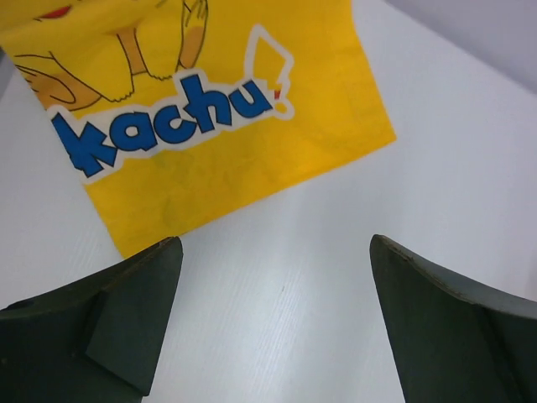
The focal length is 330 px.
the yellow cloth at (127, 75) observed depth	356 mm
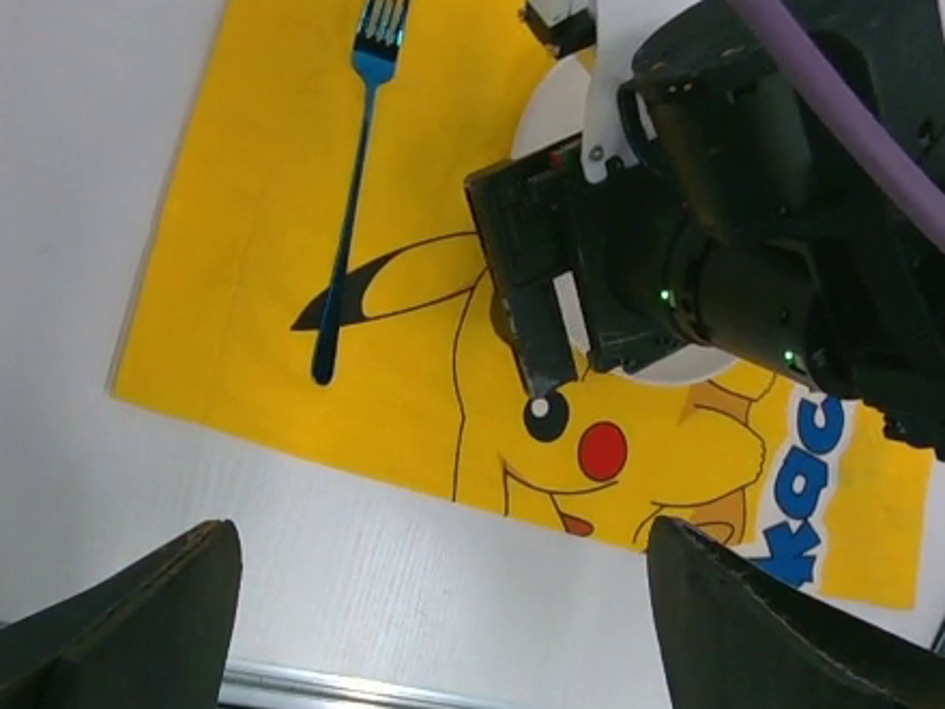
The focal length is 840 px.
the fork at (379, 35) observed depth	427 mm
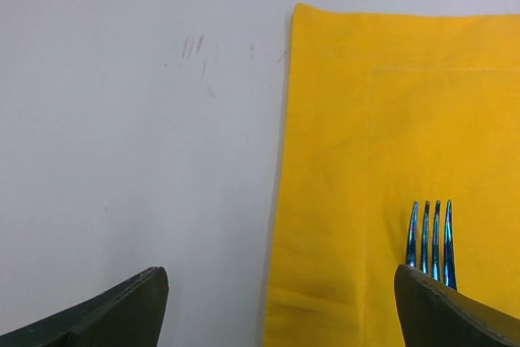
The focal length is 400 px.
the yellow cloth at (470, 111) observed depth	220 mm
